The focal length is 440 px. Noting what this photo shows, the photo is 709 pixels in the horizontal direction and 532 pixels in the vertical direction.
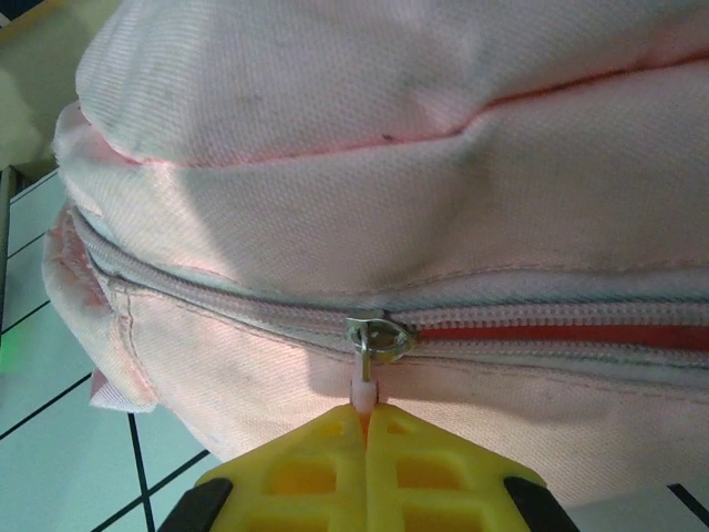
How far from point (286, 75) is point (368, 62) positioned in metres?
0.014

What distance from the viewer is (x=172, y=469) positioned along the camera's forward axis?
0.226 m

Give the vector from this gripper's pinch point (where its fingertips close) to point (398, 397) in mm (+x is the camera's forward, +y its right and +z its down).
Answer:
(10, 8, -5)

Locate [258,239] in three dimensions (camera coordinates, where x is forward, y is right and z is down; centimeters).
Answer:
(8.6, -1.9, -0.6)

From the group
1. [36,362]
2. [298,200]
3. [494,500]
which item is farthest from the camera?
[36,362]

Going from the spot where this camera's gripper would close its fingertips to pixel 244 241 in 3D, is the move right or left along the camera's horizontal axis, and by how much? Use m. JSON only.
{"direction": "left", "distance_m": 0.024}

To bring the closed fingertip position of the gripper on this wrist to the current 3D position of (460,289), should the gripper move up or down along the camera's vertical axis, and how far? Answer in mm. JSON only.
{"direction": "up", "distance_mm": 31}

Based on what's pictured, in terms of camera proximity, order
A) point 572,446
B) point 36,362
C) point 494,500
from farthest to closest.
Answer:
point 36,362
point 572,446
point 494,500

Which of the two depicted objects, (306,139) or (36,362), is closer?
(306,139)

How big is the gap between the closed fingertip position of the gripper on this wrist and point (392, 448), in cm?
2.2

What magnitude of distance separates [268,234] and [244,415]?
2.13 inches

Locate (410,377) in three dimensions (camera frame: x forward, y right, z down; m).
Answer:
(0.100, 0.013, 0.024)

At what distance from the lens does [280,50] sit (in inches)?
2.88

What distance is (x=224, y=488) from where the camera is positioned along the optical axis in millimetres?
62

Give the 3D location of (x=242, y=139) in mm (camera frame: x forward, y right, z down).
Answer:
(77, -20, -23)

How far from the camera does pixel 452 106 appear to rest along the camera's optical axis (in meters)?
0.069

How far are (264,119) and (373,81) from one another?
0.020 m

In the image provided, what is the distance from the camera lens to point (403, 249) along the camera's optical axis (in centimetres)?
8.3

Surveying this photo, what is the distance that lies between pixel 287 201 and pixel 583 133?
0.051 meters

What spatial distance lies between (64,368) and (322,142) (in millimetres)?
307

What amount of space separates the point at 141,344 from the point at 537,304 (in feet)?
0.319

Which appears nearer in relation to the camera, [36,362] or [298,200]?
[298,200]

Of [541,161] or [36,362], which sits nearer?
[541,161]

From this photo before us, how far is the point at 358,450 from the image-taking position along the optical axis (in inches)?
2.81

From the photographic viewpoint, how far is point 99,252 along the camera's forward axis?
0.350 feet

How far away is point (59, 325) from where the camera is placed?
1.066 feet

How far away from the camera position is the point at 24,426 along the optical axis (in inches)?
11.04
